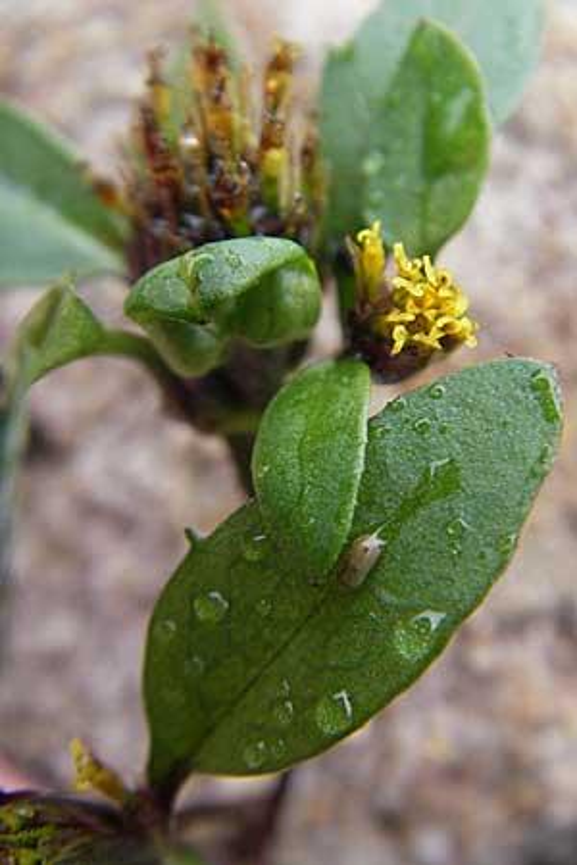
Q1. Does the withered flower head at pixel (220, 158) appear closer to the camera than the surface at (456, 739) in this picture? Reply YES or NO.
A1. YES

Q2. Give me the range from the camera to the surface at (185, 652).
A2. That's 4.3 in.

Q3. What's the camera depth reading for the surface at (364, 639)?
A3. Depth: 3.9 in.

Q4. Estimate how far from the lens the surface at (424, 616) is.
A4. 3.9 in, roughly.

